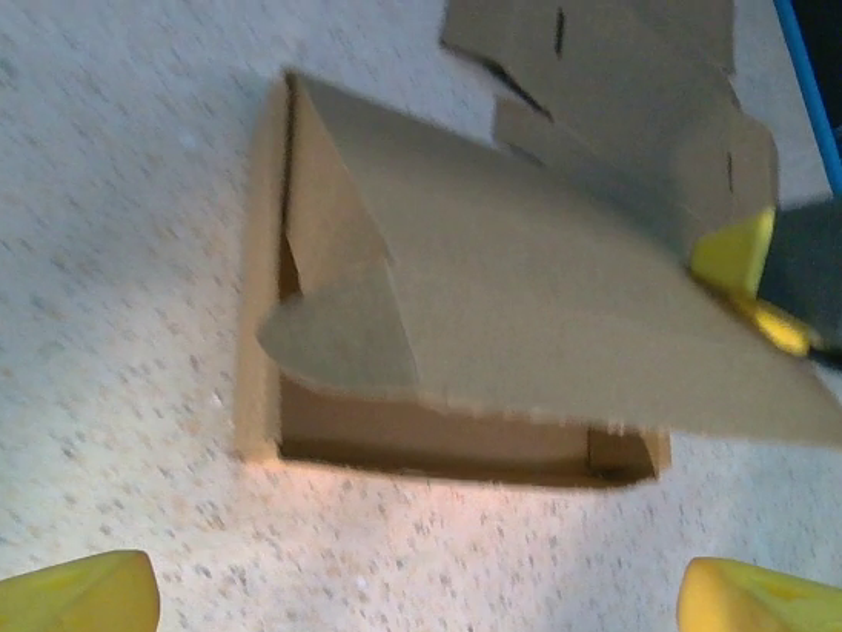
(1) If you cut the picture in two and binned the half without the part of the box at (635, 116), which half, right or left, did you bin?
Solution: left
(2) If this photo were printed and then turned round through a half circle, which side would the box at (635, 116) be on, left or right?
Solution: left
